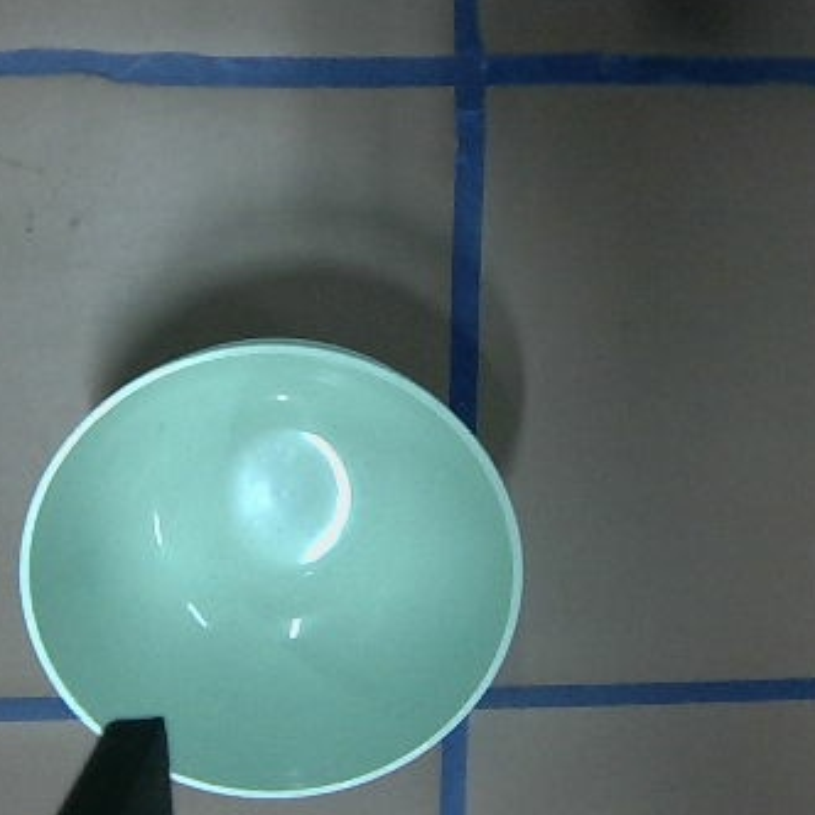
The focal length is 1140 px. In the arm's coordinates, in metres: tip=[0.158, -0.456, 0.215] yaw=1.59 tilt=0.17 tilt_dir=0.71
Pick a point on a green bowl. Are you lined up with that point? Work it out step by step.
Green bowl: pixel (271, 573)
Where the gripper would land: (389, 341)
Gap right in the picture ≈ -0.043 m
Gap up in the picture ≈ -0.076 m
Picture right, in the arm's axes = (cos(yaw), sin(yaw)) = (cos(1.59), sin(1.59)) = (-0.019, 1.000)
Picture up, in the arm's axes = (-sin(yaw), cos(yaw)) = (-1.000, -0.019)
Move = gap right × picture right + gap up × picture up = -0.043 × (-0.019, 1.000) + (-0.076) × (-1.000, -0.019) = (0.077, -0.042) m
Target = tip + move = (0.158, -0.456) + (0.077, -0.042) = (0.235, -0.498) m
Distance to move = √(0.077² + (-0.042)²) = 0.088 m
Lined up (within 0.02 m)? 0.088 ≥ 0.02, so no
